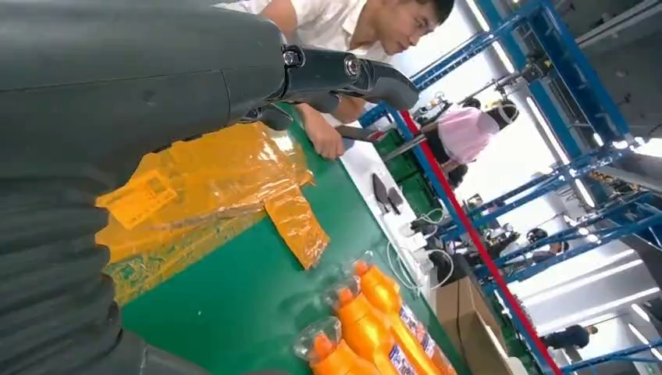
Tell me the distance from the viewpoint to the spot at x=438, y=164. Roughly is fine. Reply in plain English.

About 2.0 m from the camera.

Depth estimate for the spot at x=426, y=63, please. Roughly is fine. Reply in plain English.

Estimated at 3.7 m.

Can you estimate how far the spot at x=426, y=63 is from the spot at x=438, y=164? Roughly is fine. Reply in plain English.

Around 2.2 m, point to point.

